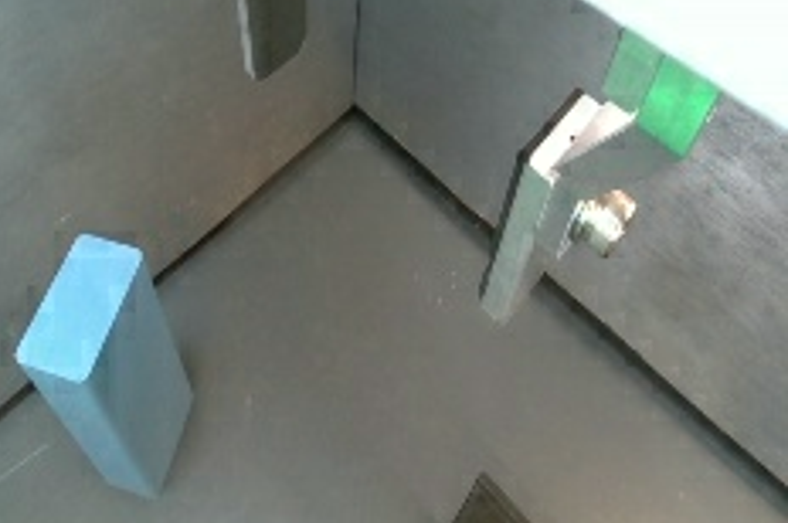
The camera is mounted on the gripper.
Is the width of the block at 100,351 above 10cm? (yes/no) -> No.
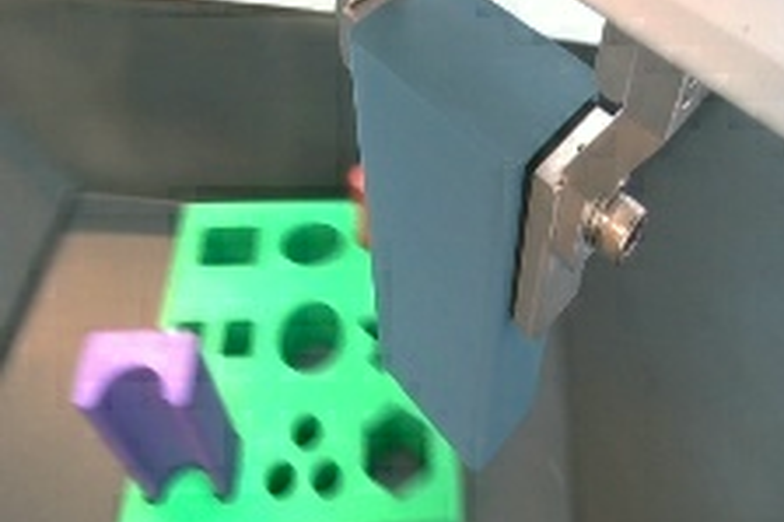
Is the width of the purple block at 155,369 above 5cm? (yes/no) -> Yes.
